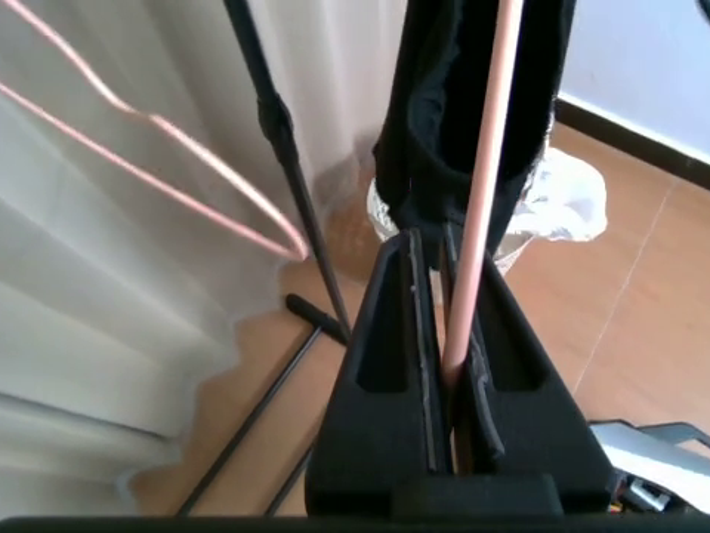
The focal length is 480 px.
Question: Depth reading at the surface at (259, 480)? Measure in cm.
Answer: 113.8 cm

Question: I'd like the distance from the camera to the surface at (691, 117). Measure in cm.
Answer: 125.6 cm

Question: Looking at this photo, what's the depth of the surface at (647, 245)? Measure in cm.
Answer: 130.1 cm

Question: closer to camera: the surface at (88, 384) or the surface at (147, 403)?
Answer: the surface at (88, 384)

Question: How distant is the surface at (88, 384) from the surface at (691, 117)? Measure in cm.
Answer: 156.5 cm

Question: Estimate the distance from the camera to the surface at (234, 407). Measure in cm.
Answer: 122.1 cm

